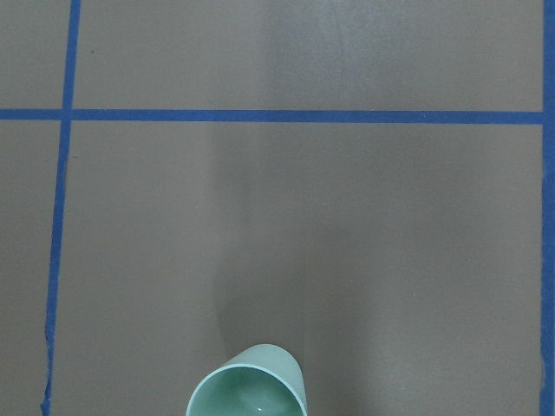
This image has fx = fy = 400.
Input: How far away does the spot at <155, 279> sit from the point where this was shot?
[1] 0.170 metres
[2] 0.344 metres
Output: 2
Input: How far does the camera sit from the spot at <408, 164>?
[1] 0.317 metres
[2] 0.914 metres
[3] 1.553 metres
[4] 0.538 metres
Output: 1
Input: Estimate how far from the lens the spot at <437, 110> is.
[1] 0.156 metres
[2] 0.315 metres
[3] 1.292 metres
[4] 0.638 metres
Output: 2
